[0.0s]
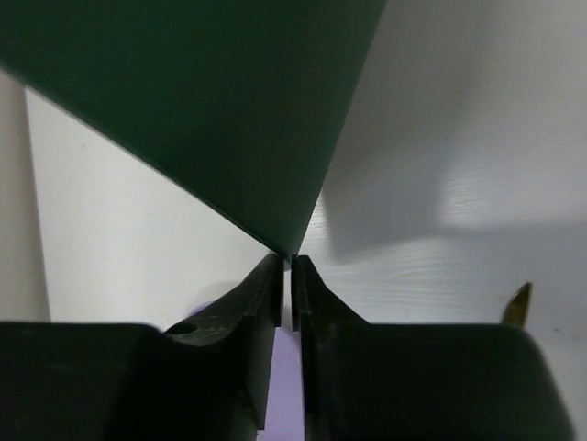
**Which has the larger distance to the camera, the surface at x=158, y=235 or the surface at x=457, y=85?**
Between the surface at x=158, y=235 and the surface at x=457, y=85, the more distant from the lens is the surface at x=158, y=235.

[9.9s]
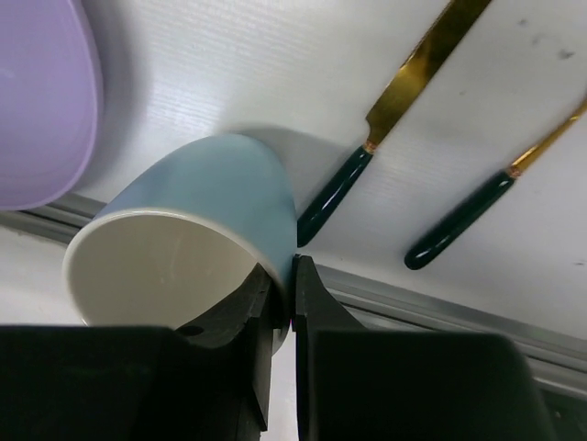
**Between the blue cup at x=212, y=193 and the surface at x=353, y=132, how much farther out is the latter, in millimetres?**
The depth gap between the blue cup at x=212, y=193 and the farther surface at x=353, y=132 is 78 millimeters.

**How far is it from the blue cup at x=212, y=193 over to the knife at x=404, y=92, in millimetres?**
A straight line from the blue cup at x=212, y=193 to the knife at x=404, y=92 would be 118 millimeters long.

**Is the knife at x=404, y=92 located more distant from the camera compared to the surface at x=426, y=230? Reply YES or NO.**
NO.

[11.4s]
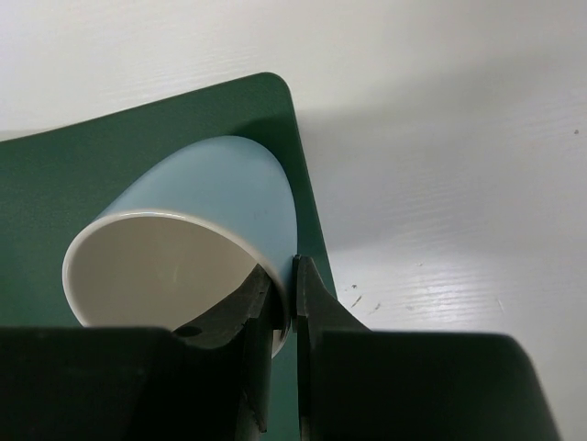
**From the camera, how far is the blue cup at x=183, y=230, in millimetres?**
The depth of the blue cup at x=183, y=230 is 175 millimeters.

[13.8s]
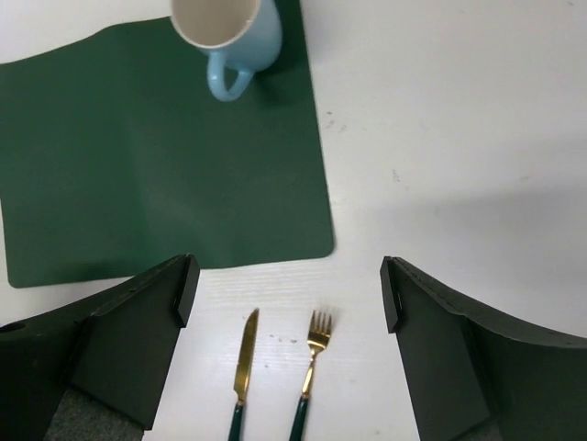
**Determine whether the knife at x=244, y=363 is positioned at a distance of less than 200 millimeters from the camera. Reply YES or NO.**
NO.

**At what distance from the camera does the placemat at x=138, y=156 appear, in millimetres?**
Relative to the camera, the placemat at x=138, y=156 sits at a depth of 432 millimeters.

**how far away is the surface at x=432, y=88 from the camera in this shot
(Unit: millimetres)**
Seen from the camera, the surface at x=432, y=88 lies at a depth of 356 millimeters.

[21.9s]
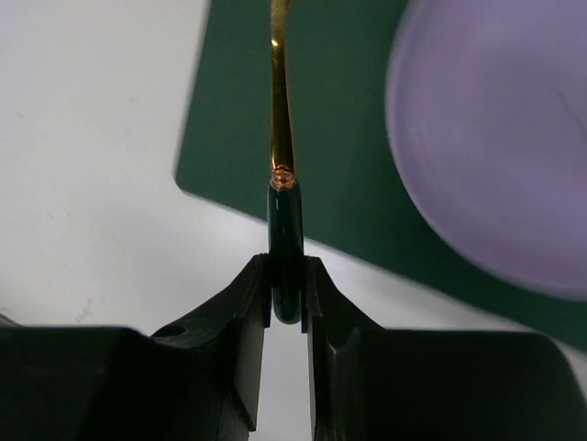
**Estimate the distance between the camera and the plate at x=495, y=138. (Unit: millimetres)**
The distance from the camera to the plate at x=495, y=138 is 199 millimeters.

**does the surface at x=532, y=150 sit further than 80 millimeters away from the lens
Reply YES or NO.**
YES.

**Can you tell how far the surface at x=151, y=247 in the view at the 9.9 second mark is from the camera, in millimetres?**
The surface at x=151, y=247 in the view at the 9.9 second mark sits 163 millimeters from the camera.

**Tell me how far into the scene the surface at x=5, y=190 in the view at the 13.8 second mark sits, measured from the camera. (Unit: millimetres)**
From where the picture was taken, the surface at x=5, y=190 in the view at the 13.8 second mark is about 481 millimeters away.

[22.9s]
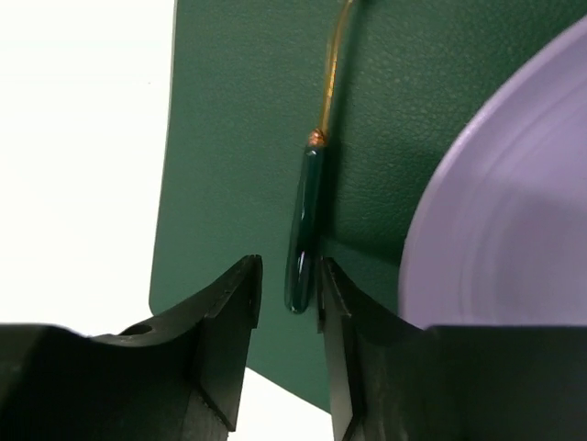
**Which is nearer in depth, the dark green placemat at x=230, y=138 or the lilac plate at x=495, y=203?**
In the comparison between the dark green placemat at x=230, y=138 and the lilac plate at x=495, y=203, the closer to the camera is the lilac plate.

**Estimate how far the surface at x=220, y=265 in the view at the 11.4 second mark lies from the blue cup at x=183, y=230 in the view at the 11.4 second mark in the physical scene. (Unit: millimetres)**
The 3D distance between the blue cup at x=183, y=230 in the view at the 11.4 second mark and the surface at x=220, y=265 in the view at the 11.4 second mark comes to 25 millimeters.

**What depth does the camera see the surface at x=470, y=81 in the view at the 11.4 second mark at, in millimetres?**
The photo places the surface at x=470, y=81 in the view at the 11.4 second mark at a depth of 199 millimeters.

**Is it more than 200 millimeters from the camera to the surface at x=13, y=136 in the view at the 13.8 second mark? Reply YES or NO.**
YES.

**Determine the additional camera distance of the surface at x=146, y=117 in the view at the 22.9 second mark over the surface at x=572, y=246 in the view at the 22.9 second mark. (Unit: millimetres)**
The depth offset of the surface at x=146, y=117 in the view at the 22.9 second mark relative to the surface at x=572, y=246 in the view at the 22.9 second mark is 69 millimeters.

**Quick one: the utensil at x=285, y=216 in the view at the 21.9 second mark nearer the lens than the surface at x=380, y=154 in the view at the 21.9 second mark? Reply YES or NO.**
YES.

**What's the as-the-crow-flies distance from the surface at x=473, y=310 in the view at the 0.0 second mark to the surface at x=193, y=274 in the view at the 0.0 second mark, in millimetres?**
Taking depth into account, the surface at x=473, y=310 in the view at the 0.0 second mark and the surface at x=193, y=274 in the view at the 0.0 second mark are 295 millimeters apart.

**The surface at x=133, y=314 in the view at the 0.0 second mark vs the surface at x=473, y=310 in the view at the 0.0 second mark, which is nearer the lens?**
Between the surface at x=133, y=314 in the view at the 0.0 second mark and the surface at x=473, y=310 in the view at the 0.0 second mark, the one more in the foreground is the surface at x=473, y=310 in the view at the 0.0 second mark.

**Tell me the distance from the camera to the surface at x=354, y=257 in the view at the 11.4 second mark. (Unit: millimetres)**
The camera depth at the surface at x=354, y=257 in the view at the 11.4 second mark is 235 millimeters.

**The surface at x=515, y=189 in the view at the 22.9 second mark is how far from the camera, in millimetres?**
Relative to the camera, the surface at x=515, y=189 in the view at the 22.9 second mark sits at a depth of 117 millimeters.

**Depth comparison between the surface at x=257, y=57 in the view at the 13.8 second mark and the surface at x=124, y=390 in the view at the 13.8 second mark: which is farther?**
Comparing the surface at x=124, y=390 in the view at the 13.8 second mark and the surface at x=257, y=57 in the view at the 13.8 second mark, the more distant object is the surface at x=257, y=57 in the view at the 13.8 second mark.

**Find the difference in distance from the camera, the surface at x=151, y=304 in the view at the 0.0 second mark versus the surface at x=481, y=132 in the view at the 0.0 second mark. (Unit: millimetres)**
The range offset of the surface at x=151, y=304 in the view at the 0.0 second mark beyond the surface at x=481, y=132 in the view at the 0.0 second mark is 196 millimeters.

